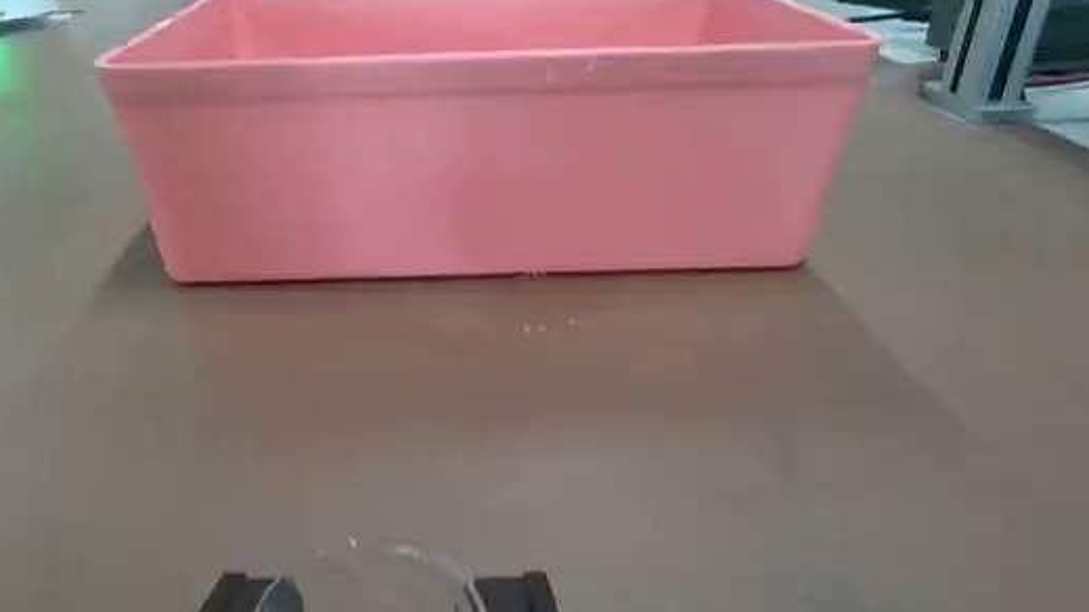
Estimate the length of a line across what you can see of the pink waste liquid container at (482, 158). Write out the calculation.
Actual span ≈ 30.1 cm
Opposite edges: (124, 135), (852, 116)
Span in pixels = √((852 − 124)² + (135 − 116)²) = 728 px
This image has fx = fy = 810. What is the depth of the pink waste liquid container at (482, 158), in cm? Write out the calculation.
Depth = focal length × actual span / span in pixels = 810 × 30.1 / 728 = 33.5 cm
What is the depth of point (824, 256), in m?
0.39
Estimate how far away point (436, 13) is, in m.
0.53
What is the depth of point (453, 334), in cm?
33.5
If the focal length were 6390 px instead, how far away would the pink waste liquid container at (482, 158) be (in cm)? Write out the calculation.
Depth = focal length × actual span / span in pixels = 6390 × 30.1 / 728 = 264.2 cm
